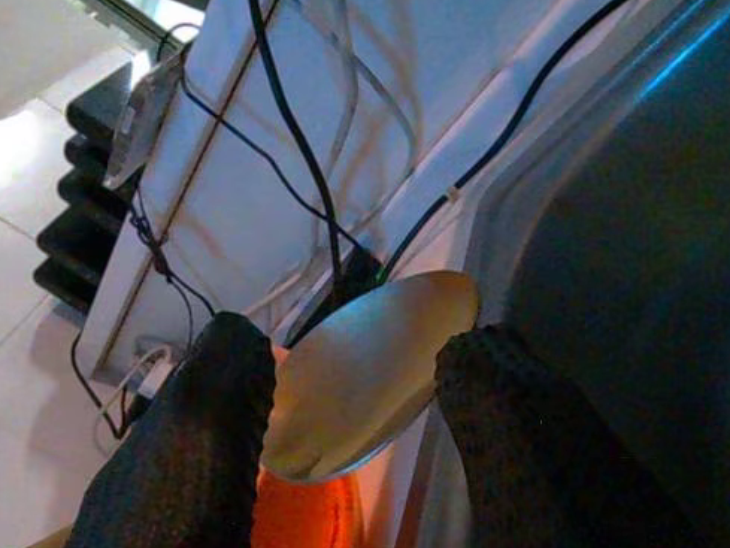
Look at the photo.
[INFO] the point at (203, 341) z distance from camera: 91 mm
[INFO] distance from camera to the point at (203, 109): 472 mm
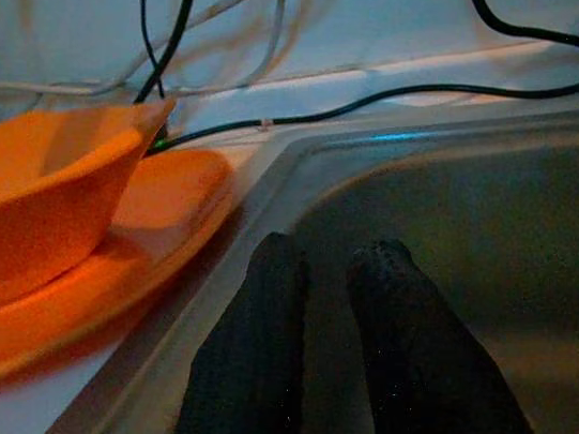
[INFO] the point at (488, 43) z distance from camera: 309 mm
[INFO] distance from camera to the point at (308, 228): 228 mm
